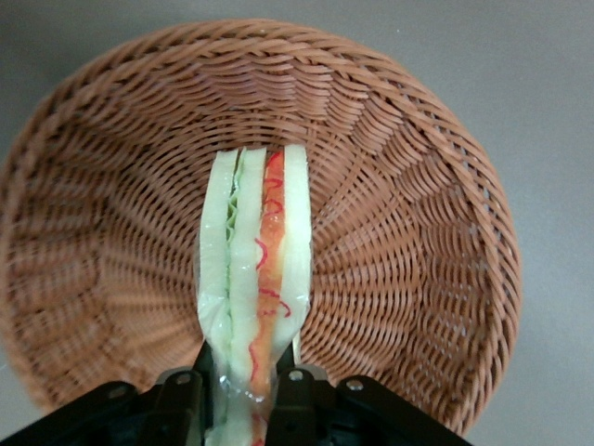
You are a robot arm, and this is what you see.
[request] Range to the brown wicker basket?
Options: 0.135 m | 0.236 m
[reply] 0.236 m
